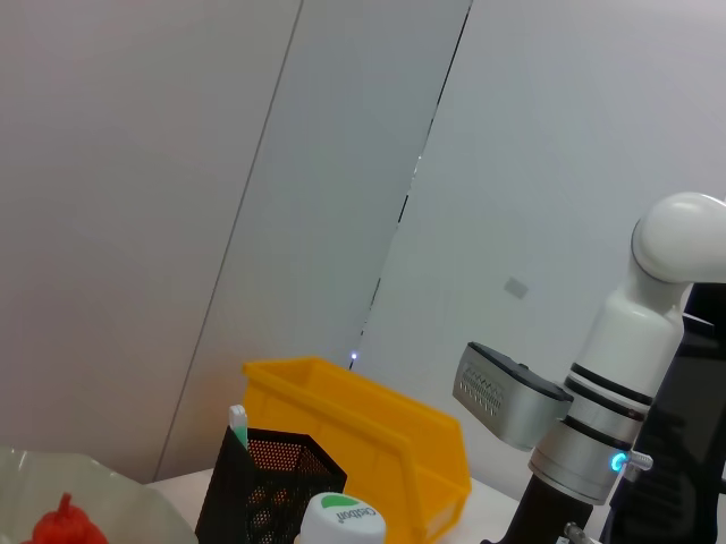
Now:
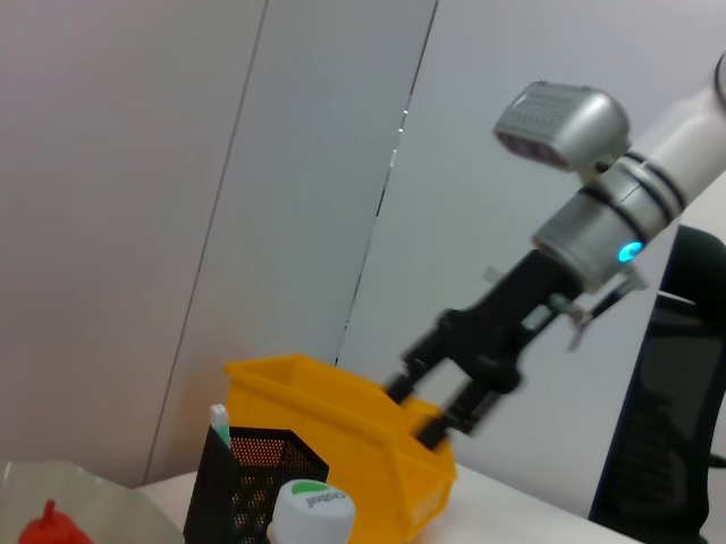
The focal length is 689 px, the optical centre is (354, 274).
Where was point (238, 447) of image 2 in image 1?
[255, 449]
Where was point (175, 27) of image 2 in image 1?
[214, 22]
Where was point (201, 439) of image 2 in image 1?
[217, 437]
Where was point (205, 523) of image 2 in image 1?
[219, 524]
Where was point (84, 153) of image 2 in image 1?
[117, 144]
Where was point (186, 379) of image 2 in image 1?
[203, 376]
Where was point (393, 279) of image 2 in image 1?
[413, 286]
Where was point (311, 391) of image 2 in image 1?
[327, 395]
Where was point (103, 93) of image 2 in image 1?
[140, 84]
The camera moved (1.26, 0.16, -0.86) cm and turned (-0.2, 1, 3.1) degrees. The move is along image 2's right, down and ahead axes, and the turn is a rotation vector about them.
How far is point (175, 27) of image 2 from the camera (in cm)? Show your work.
Match in image 1: (214, 22)
Lens distortion: small
Without the rotation = (214, 22) rotated by (0.2, -1, -3.1) degrees = (188, 27)
Disparity in x = 188 − 175 = 13 px
Pixels from centre = 188 − 354 = -166 px
Depth = (focal length × move right − pixels from centre × move ahead) ÷ disparity = (689 × 1.26 − (-166) × (-0.86)) ÷ 13 = (868.14 − 142.76) ÷ 13 = 725.38 ÷ 13 = 55.8 cm
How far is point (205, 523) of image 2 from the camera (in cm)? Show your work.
Match in image 1: (219, 524)
Lens distortion: small
Without the rotation = (219, 524) rotated by (0.2, -1, -3.1) degrees = (220, 529)
Disparity in x = 220 − 205 = 15 px
Pixels from centre = 220 − 354 = -134 px
Depth = (focal length × move right − pixels from centre × move ahead) ÷ disparity = (689 × 1.26 − (-134) × (-0.86)) ÷ 15 = (868.14 − 115.24) ÷ 15 = 752.9 ÷ 15 = 50.2 cm
